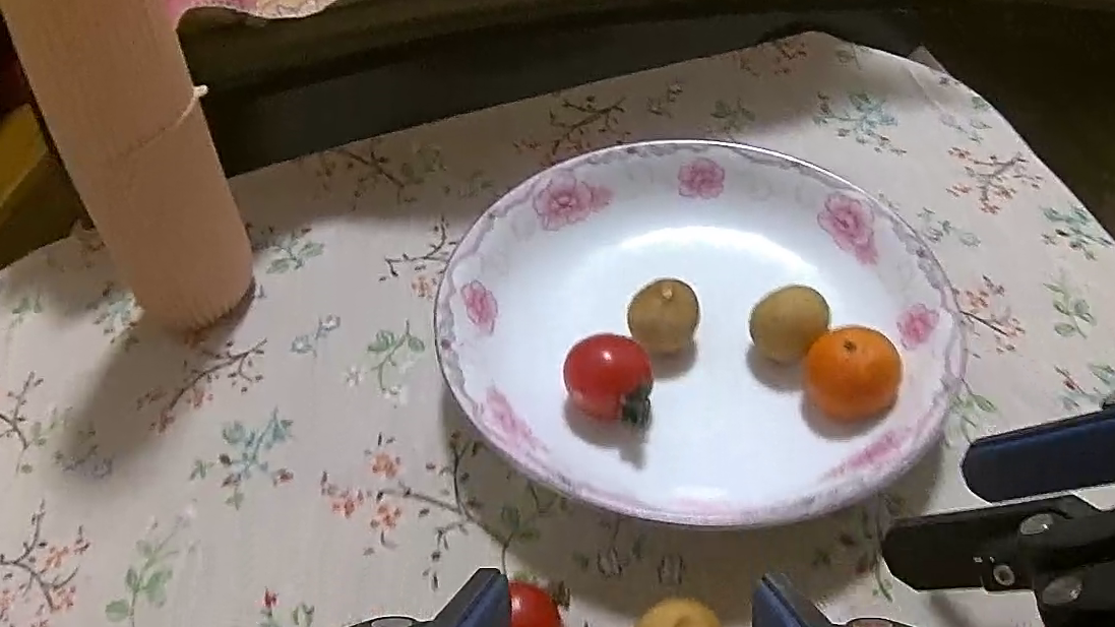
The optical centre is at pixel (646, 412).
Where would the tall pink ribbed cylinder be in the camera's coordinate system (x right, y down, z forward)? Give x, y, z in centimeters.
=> (-17.4, -10.0, 19.9)
